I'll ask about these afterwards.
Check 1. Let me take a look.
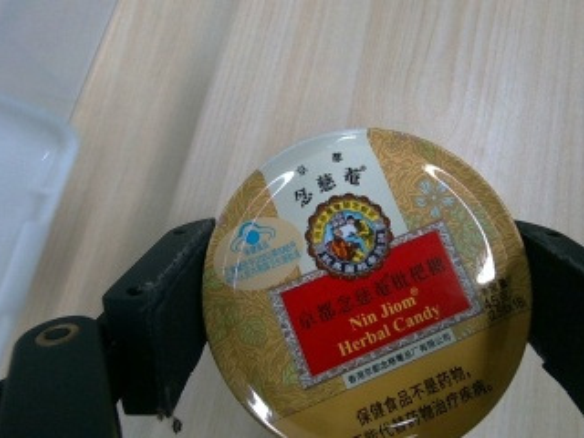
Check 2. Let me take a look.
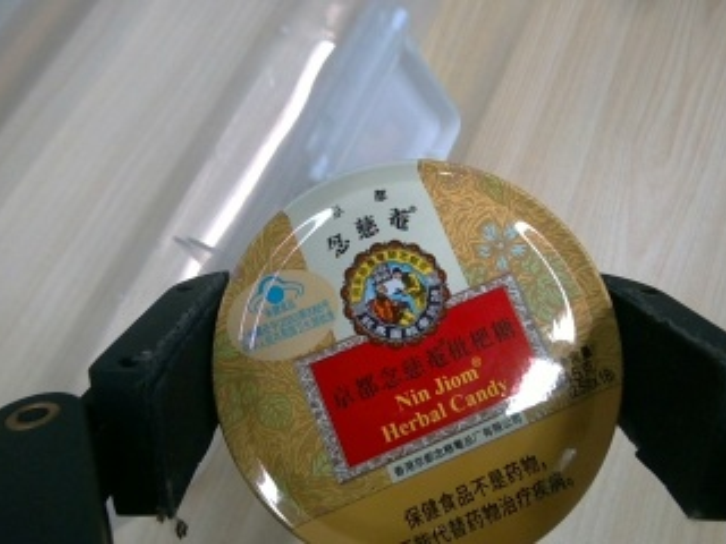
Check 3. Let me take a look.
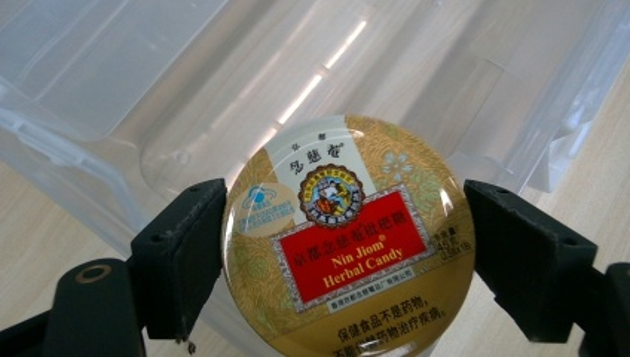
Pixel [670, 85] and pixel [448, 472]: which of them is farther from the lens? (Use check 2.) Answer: Pixel [670, 85]
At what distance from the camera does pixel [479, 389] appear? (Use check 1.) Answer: About 74 mm
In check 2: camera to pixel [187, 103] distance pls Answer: About 251 mm
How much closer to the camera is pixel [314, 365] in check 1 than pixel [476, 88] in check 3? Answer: 154 mm
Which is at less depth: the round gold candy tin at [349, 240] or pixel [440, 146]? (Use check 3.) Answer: The round gold candy tin at [349, 240]
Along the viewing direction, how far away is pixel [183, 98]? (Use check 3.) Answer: About 225 mm
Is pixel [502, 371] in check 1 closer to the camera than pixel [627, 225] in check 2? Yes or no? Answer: Yes
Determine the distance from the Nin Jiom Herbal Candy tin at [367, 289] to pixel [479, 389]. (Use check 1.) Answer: About 29 mm
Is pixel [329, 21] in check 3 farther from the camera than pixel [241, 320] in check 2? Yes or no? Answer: Yes
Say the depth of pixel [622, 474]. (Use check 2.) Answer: About 209 mm
